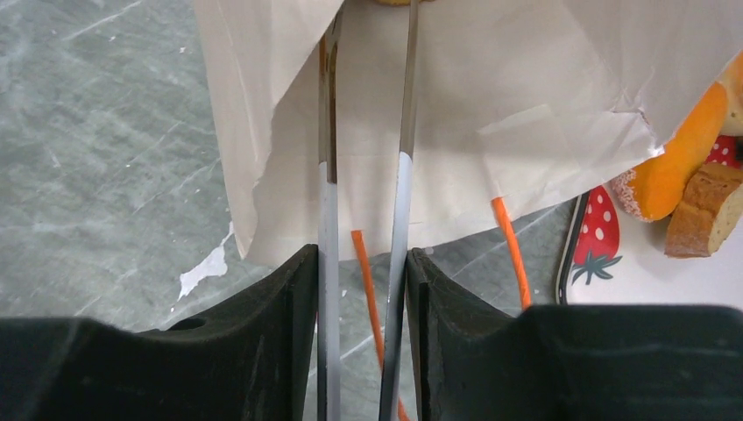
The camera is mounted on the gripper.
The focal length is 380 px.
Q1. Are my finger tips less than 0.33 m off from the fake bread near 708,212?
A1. Yes.

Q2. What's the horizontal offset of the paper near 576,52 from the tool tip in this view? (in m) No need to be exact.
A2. Right 0.10 m.

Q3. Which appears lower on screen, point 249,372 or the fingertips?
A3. Point 249,372.

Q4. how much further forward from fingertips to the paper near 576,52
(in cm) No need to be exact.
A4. 8 cm.

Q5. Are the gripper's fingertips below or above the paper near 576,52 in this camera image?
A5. Below.

